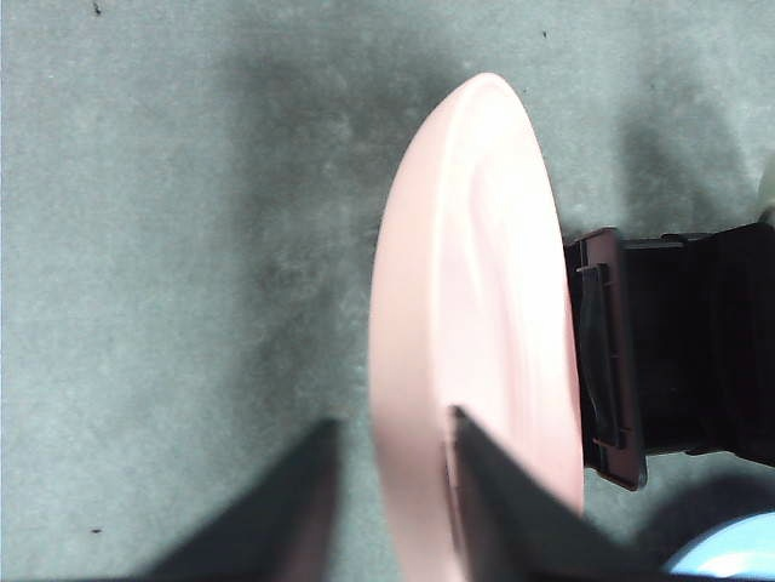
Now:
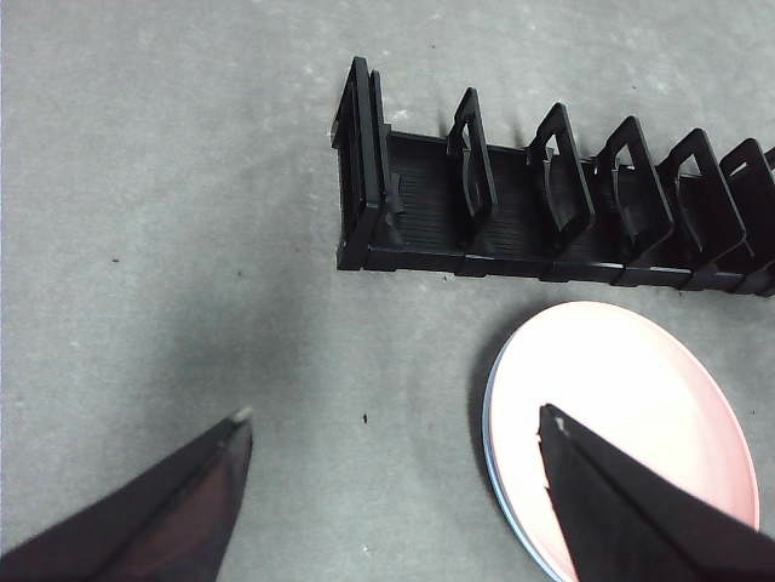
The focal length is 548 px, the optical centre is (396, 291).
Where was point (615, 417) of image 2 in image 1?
out of view
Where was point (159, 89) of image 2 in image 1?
[118, 220]
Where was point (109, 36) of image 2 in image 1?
[31, 131]
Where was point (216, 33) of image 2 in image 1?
[194, 86]
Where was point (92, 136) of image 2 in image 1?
[34, 328]
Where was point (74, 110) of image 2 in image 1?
[1, 287]
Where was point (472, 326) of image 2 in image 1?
hidden
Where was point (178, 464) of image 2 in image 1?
on the gripper
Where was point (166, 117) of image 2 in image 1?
[135, 270]
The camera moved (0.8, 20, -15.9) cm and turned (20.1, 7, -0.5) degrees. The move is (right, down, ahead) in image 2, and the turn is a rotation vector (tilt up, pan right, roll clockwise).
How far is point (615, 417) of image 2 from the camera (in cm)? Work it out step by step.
In image 1: out of view, so can't triangulate
Depth by eye ~ 38.9 cm
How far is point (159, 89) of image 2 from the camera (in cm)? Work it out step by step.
In image 1: (118, 220)
Lens distortion: small
Without the rotation = (118, 220) rotated by (-20.1, -7, 0.5) degrees = (22, 414)
Disparity in y = 414 - 89 = 325 px
Pixels from centre = 414 - 291 = 123 px
Depth = (focal length * move down - pixels from centre * move ahead) / disparity = (548 * 20 - 123 * (-15.9)) / 325 = (10960 - (-1955.7)) / 325 = 12915.7 / 325 = 39.7 cm
